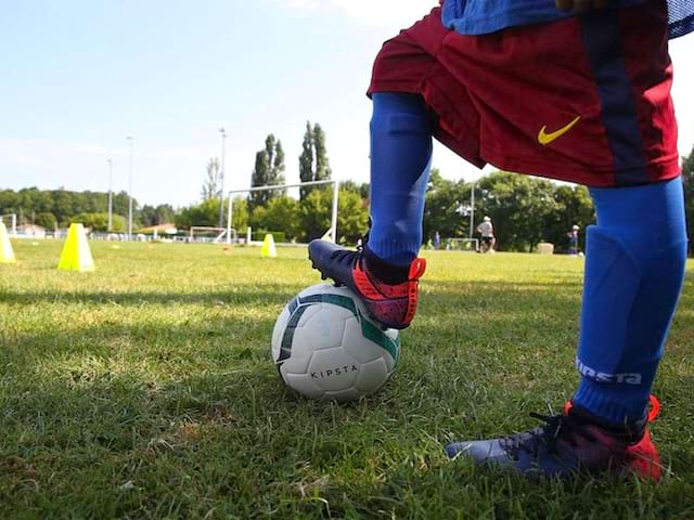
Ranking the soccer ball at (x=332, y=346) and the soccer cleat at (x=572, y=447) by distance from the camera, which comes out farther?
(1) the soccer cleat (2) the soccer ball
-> 2
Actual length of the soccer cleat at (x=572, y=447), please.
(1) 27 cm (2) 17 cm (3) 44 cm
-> 1
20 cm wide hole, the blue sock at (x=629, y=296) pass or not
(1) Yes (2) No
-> 1
